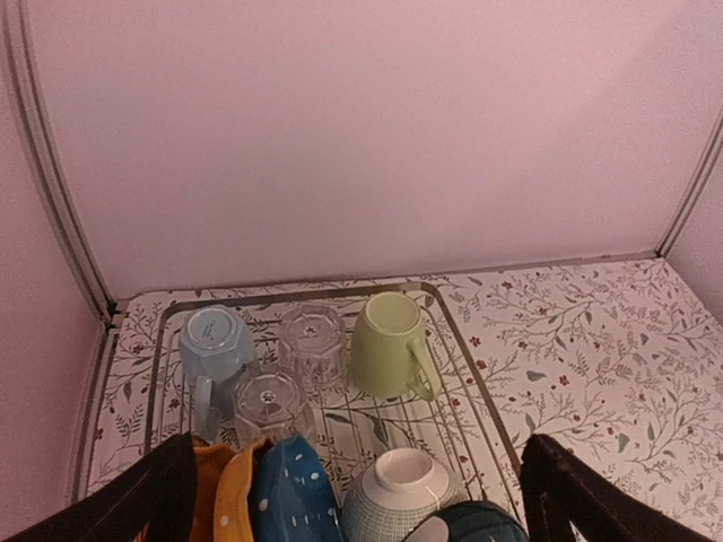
Prompt: I want to know how far the surface at (238,92) is from the camera. Use centimeters.
Response: The camera is 38.9 cm from the surface at (238,92).

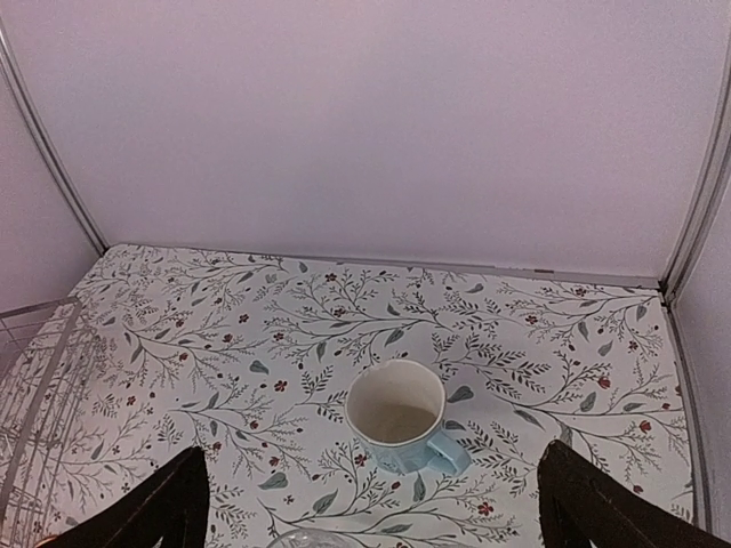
Prompt: I want to know how far the surface at (432,86) is from the camera. Use centimeters.
Response: The camera is 41.2 cm from the surface at (432,86).

